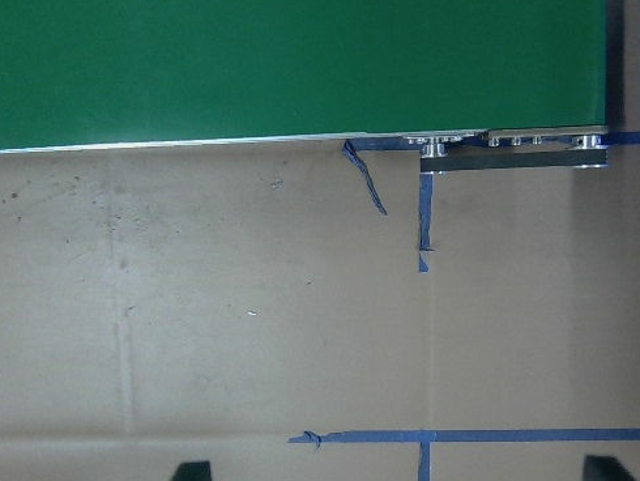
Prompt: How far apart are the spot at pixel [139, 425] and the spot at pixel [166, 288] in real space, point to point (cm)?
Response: 12.0

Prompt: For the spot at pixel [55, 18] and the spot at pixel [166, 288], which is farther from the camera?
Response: spot at pixel [166, 288]

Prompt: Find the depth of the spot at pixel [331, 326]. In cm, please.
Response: 49.4

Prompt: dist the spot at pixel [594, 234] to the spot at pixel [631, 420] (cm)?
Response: 15.7

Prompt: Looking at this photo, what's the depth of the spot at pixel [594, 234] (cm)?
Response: 47.0

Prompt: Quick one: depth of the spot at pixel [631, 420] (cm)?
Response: 48.3

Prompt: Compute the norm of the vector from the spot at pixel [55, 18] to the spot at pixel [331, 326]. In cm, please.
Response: 29.5

